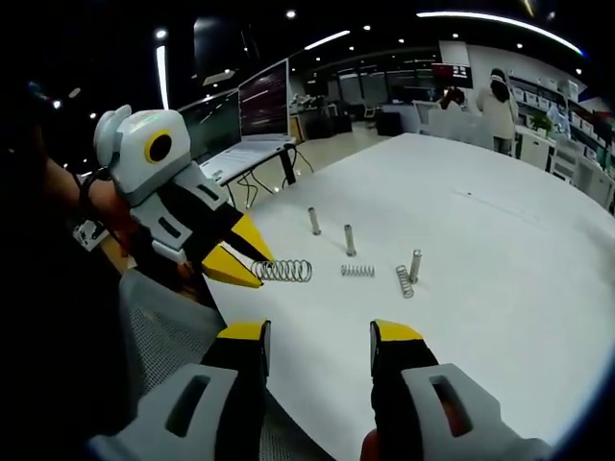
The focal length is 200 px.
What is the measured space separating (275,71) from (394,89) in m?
4.88

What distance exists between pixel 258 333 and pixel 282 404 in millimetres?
168

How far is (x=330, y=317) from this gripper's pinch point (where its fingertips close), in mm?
144

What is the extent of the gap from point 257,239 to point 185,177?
0.307 ft

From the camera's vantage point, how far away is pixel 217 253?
5.58 inches

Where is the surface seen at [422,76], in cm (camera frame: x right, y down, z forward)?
(245.2, -362.3, 309.7)

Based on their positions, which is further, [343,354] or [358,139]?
[358,139]

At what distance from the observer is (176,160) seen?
137mm

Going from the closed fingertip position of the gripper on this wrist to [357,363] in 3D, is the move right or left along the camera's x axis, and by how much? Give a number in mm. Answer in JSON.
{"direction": "right", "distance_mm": 46}

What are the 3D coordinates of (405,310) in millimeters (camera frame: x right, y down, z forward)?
(121, 101, 239)

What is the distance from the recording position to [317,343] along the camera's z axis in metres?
0.23

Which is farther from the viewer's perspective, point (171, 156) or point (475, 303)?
point (475, 303)

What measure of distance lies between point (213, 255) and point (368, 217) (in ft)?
1.12

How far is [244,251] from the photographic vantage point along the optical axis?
0.536 ft

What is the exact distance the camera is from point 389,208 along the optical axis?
1.409 ft

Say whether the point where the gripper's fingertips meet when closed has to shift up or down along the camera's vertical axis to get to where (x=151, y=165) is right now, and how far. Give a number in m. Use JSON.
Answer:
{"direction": "up", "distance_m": 0.114}

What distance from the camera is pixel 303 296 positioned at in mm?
297

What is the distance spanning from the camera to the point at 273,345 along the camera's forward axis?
0.786 feet

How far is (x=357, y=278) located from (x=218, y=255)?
0.22m

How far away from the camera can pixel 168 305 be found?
222mm

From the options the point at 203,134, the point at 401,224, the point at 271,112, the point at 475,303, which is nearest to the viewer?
the point at 475,303

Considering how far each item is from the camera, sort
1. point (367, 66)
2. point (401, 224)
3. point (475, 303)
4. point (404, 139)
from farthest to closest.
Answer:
point (367, 66) → point (404, 139) → point (401, 224) → point (475, 303)

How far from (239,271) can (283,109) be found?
489 millimetres

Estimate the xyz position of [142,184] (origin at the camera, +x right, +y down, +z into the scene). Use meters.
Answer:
(-0.134, -0.039, 0.113)

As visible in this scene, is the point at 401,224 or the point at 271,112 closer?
the point at 401,224

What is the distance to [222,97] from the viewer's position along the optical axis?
13.762 feet

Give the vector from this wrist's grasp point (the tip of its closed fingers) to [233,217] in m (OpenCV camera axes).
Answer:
(-0.073, -0.076, 0.038)
